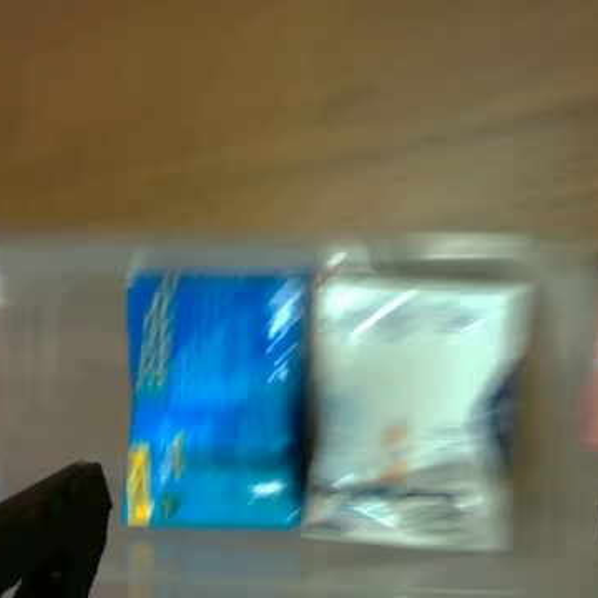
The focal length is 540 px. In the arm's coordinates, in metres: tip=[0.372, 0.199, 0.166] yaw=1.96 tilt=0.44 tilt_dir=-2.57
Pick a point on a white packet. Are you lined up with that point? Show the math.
White packet: at (417, 338)
Where the gripper would land: (376, 385)
Gap right in the image ≈ 0.017 m
Gap up in the image ≈ 0.019 m
Image right, in the arm's axes = (cos(yaw), sin(yaw)) = (cos(1.96), sin(1.96)) = (-0.379, 0.925)
Image up, in the arm's axes = (-sin(yaw), cos(yaw)) = (-0.925, -0.379)
Move = gap right · image right + gap up · image up = 0.017 · (-0.379, 0.925) + 0.019 · (-0.925, -0.379) = (-0.024, 0.009) m
Target = tip + move = (0.372, 0.199) + (-0.024, 0.009) = (0.348, 0.208) m
Distance to move = √((-0.024)² + 0.009²) = 0.026 m
Lined up (within 0.02 m)? 0.026 ≥ 0.02, so no
